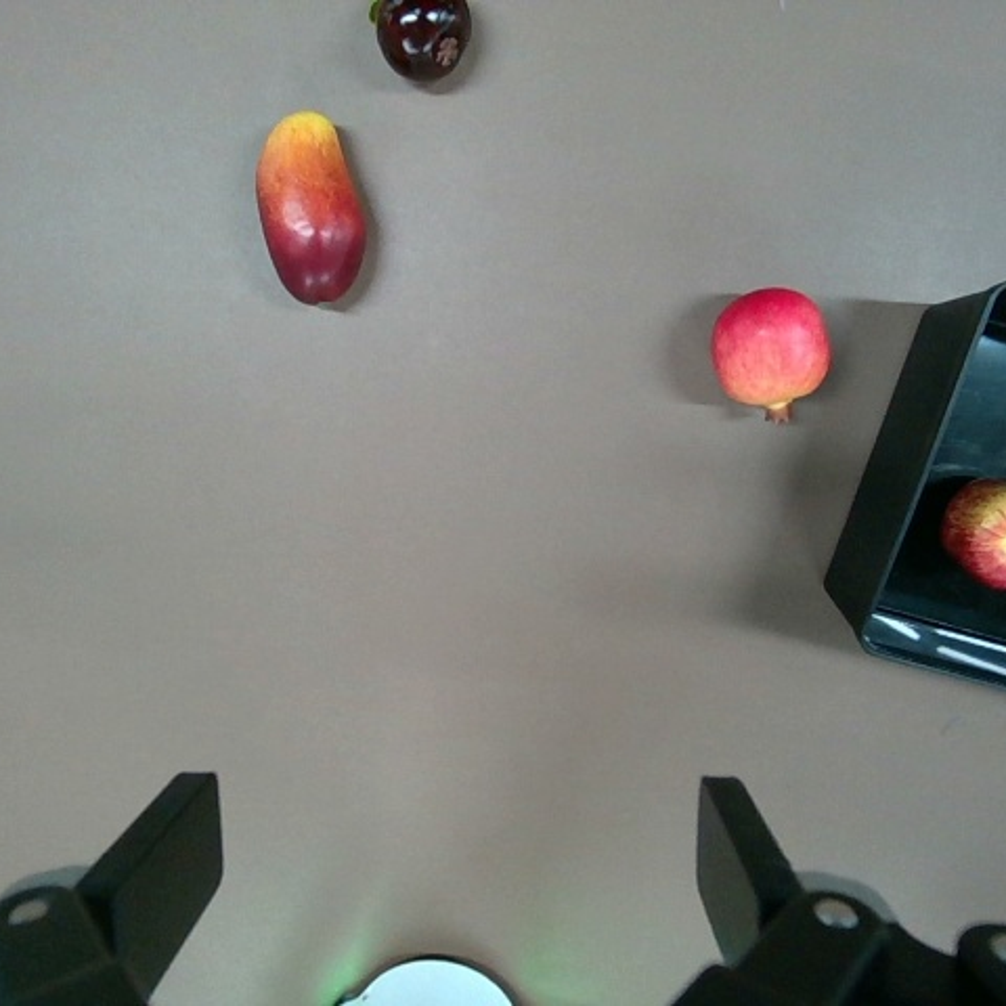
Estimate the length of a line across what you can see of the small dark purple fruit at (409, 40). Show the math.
True span: about 5.6 cm
Edge pixels: (378, 40), (468, 40)
Apparent span = 468 - 378 = 90 px
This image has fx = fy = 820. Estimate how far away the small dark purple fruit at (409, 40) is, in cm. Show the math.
Depth = focal length * true span / apparent span = 820 * 5.6 / 90 = 51.0 cm
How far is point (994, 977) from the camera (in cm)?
9.2
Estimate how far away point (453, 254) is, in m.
0.576
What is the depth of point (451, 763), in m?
0.664
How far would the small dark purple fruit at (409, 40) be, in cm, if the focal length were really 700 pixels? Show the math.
Depth = focal length * true span / apparent span = 700 * 5.6 / 90 = 43.6 cm
